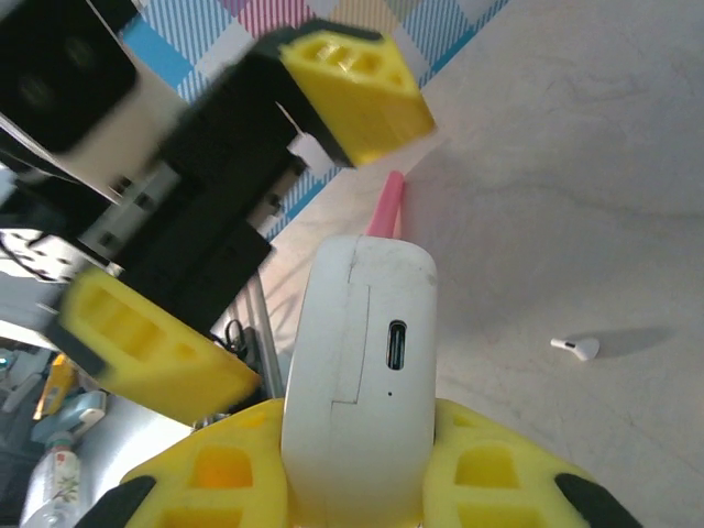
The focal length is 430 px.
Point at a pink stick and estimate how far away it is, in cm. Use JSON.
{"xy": [382, 224], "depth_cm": 48.8}
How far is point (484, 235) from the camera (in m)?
0.418
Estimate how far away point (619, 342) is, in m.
0.287
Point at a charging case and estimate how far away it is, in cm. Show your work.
Position in the image: (358, 429)
Opposite edges: (288, 380), (435, 384)
Apparent span = sqrt((435 - 288)**2 + (384 - 380)**2) = 147 px
Actual span ~ 2.4 cm
Depth = focal length * actual span / apparent span = 430 * 2.4 / 147 = 7.0 cm
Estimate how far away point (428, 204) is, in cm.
50.0
